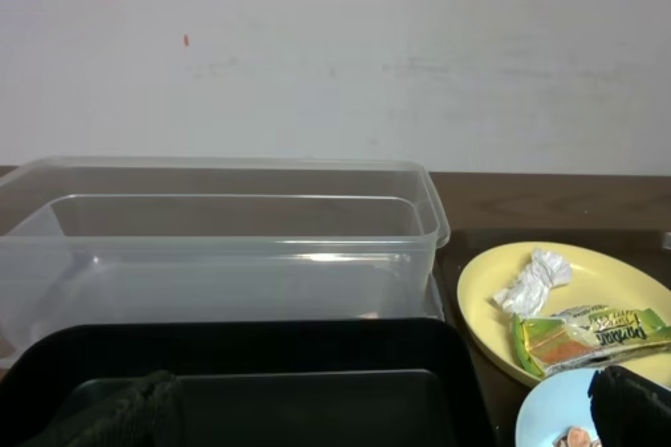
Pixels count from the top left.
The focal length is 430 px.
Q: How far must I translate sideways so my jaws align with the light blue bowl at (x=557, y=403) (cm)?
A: right by 10.3
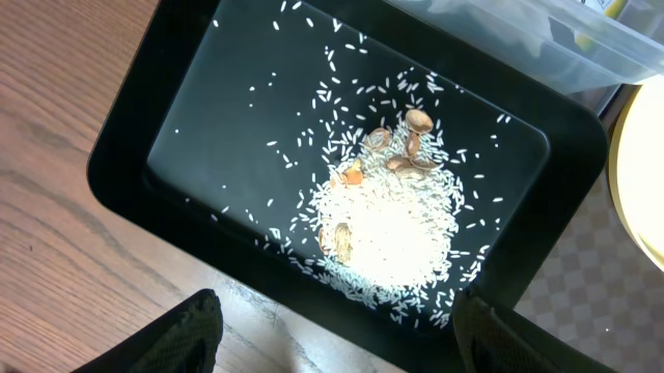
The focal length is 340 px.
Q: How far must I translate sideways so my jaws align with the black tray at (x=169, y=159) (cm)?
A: left by 12.0
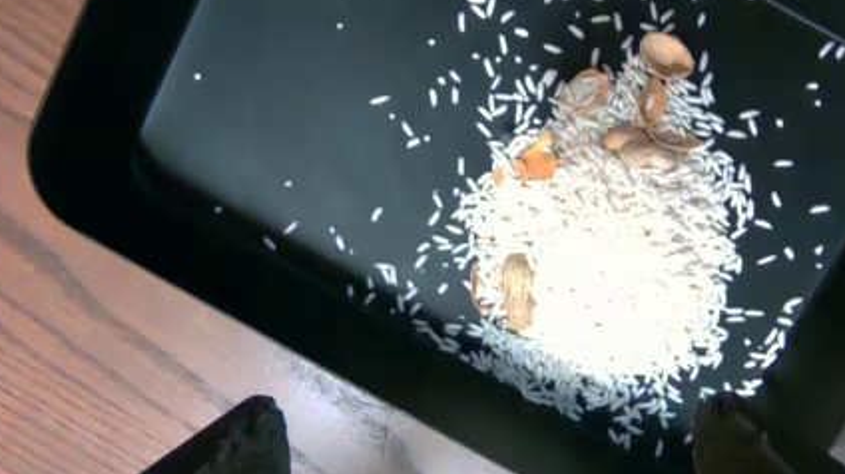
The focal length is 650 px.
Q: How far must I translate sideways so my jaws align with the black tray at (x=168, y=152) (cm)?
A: left by 12.0
